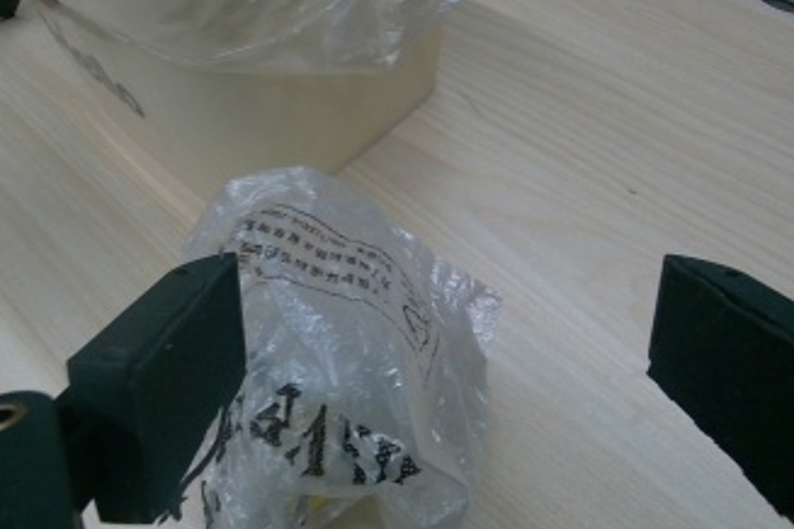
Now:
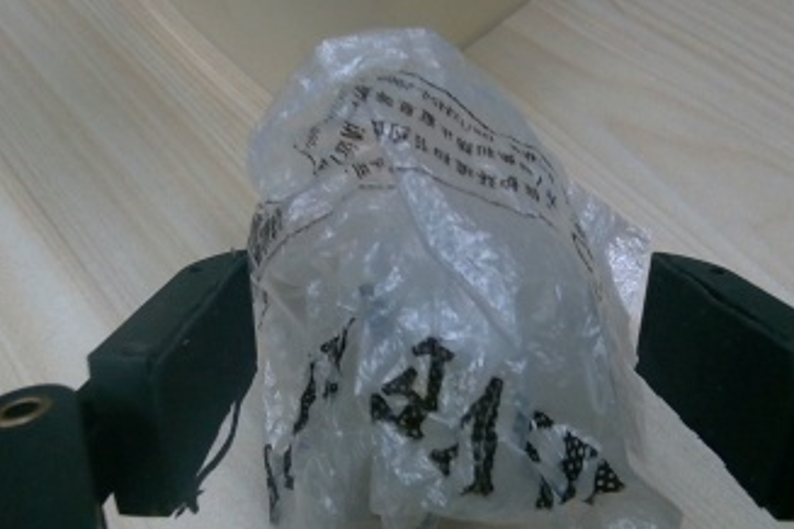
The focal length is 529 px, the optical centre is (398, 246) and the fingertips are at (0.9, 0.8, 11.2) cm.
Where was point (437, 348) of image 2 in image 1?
[290, 389]
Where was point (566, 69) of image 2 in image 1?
[440, 166]
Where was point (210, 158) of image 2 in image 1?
[156, 257]
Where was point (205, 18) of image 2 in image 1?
[149, 146]
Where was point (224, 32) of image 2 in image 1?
[165, 157]
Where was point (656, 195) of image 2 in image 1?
[508, 263]
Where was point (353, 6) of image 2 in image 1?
[260, 140]
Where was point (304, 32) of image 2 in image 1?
[225, 160]
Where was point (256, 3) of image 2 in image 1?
[187, 142]
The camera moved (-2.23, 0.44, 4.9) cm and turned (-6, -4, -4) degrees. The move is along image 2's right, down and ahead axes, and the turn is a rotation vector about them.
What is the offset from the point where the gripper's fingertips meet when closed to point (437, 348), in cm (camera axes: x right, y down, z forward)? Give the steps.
In image 1: (290, 389)
Lens distortion: small
Without the rotation = (290, 389) rotated by (6, 4, 4) degrees = (322, 323)
Disparity in x = 322 - 437 = -115 px
Pixels from centre = 322 - 398 = -76 px
Depth = (focal length × move right - pixels from centre × move ahead) / disparity = (529 × (-2.23) - (-76) × 4.9) / (-115) = (-1179.67 - (-372.4)) / (-115) = -807.27 / (-115) = 7.0 cm
Right of the camera = (x - centre x) × depth / focal length = (437 - 398) × 7.0 / 529 = 0.5 cm
Down from the camera = (y - centre y) × depth / focal length = (348 - 246) × 7.0 / 529 = 1.3 cm
Offset = (right, down, depth) - fingertips = (0.5, 1.3, 7.0) - (0.9, 0.8, 11.2) = (-0.4, 0.5, -4.2) cm
Is that point where the fingertips would close? maybe
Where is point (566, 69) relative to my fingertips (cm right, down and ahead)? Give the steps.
In image 1: (440, 166)
Lens distortion: small
Without the rotation = (440, 166) rotated by (6, 4, 4) degrees = (486, 112)
Disparity in x = 486 - 566 = -80 px
Pixels from centre = 486 - 398 = 88 px
Depth = (focal length × move right - pixels from centre × move ahead) / disparity = (529 × (-2.23) - 88 × 4.9) / (-80) = (-1179.67 - 431.2) / (-80) = -1610.87 / (-80) = 20.1 cm
Right of the camera = (x - centre x) × depth / focal length = (566 - 398) × 20.1 / 529 = 6.4 cm
Down from the camera = (y - centre y) × depth / focal length = (69 - 246) × 20.1 / 529 = -6.7 cm
Offset = (right, down, depth) - fingertips = (6.4, -6.7, 20.1) - (0.9, 0.8, 11.2) = (5.5, -7.5, 8.9) cm
Is that point where the fingertips would close? no
